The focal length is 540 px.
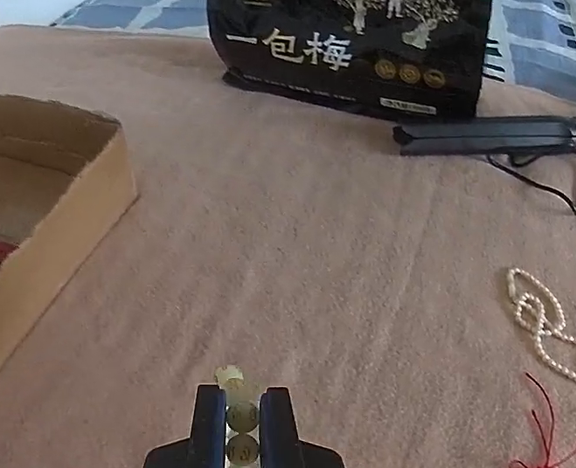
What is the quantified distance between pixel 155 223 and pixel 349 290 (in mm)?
140

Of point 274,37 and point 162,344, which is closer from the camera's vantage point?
point 162,344

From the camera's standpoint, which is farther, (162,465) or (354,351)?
(354,351)

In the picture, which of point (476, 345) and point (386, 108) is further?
point (386, 108)

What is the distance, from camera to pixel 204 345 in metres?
0.291

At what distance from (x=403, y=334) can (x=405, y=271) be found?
1.89 inches

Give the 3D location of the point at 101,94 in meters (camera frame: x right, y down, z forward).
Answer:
(-0.176, -0.135, 0.482)

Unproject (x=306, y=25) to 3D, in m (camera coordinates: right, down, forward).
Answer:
(0.017, -0.169, 0.416)

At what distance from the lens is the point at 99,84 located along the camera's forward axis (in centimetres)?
49.5

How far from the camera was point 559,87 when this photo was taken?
52.1 centimetres

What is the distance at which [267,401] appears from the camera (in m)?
0.112

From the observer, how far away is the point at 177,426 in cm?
25.7

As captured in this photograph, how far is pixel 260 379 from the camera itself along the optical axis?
27.5 centimetres

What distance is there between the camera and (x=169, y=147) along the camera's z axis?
0.421 meters

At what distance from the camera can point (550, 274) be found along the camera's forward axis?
0.327 metres

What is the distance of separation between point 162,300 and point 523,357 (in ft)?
0.708

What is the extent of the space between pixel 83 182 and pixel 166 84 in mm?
221
